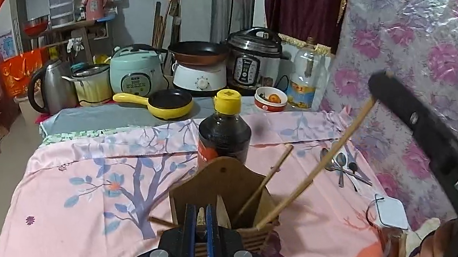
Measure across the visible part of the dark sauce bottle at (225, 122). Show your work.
Actual span ≈ 9.0 cm
Opposite edges: (223, 156), (227, 89)
Span in pixels = √((227 − 223)² + (156 − 89)²) = 67 px
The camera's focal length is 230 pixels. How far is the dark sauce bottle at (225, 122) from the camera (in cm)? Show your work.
Depth = focal length × actual span / span in pixels = 230 × 9.0 / 67 = 30.9 cm
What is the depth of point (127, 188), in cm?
50.0
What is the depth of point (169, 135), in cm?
64.5
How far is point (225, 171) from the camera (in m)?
0.310
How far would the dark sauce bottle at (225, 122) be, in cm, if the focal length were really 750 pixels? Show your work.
Depth = focal length × actual span / span in pixels = 750 × 9.0 / 67 = 100.7 cm
